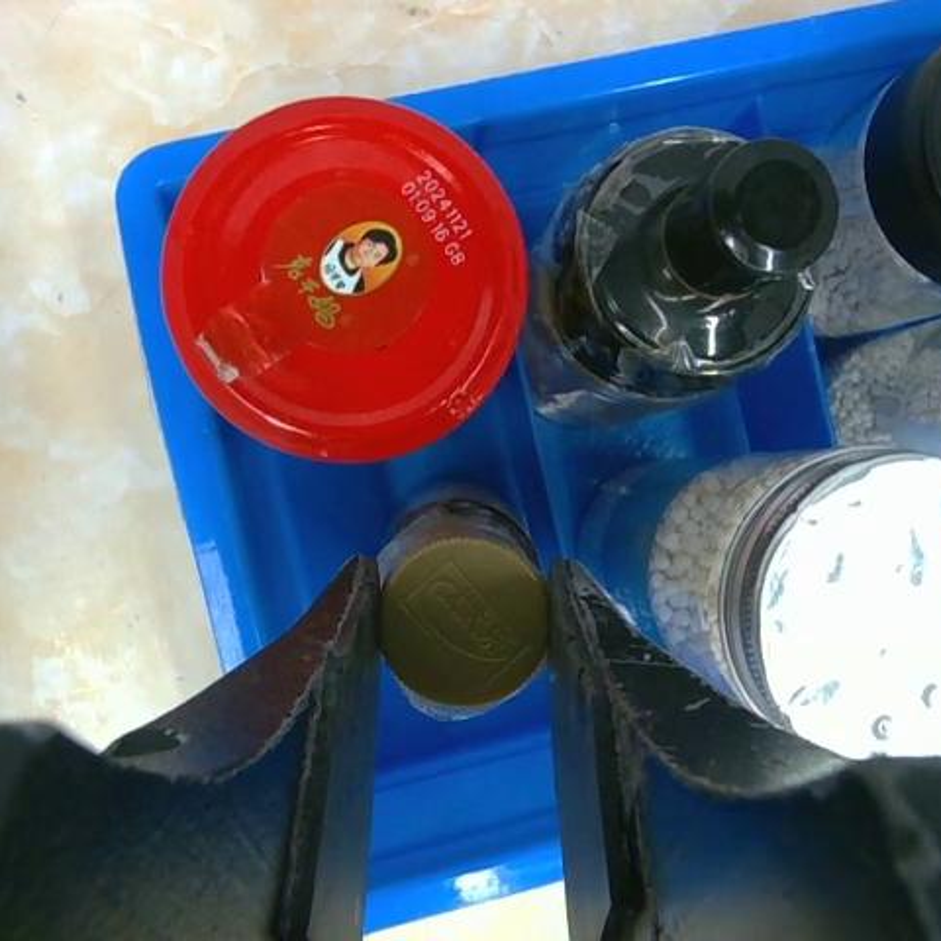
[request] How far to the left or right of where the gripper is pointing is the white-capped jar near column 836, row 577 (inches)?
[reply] Right: 2.4 in.
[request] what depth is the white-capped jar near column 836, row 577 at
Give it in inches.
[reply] 5.6 in.
